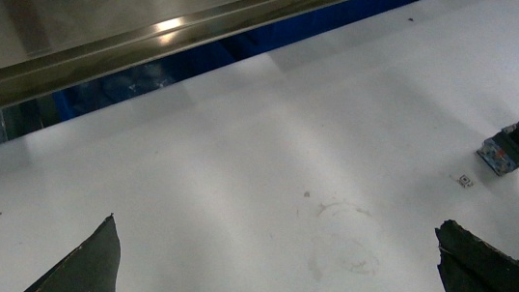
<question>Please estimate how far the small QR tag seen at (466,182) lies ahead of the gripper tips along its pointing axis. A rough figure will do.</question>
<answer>around 23 centimetres</answer>
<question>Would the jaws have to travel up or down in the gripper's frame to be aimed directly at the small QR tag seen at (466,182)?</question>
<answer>down</answer>
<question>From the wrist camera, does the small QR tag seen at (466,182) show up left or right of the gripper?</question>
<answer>right</answer>
